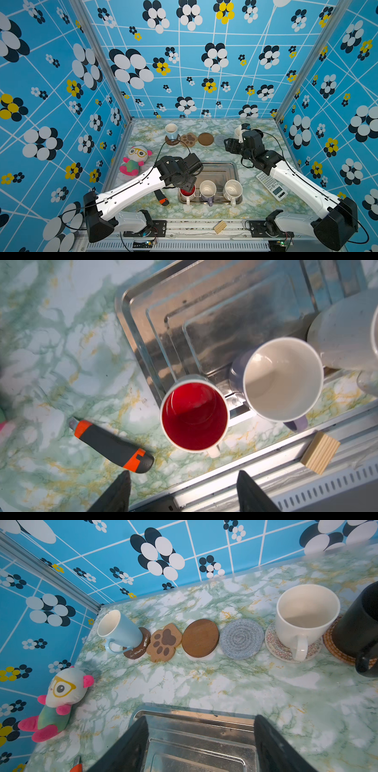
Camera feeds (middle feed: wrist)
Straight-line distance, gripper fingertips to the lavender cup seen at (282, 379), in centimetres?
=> 21.0
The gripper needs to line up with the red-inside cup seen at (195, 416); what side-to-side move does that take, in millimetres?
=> 26 right
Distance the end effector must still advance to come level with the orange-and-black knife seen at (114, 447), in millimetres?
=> 136
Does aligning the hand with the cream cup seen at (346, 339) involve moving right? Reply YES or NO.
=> YES
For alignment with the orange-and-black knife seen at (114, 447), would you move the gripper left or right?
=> left
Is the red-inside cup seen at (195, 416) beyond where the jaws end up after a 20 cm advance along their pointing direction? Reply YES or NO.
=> NO
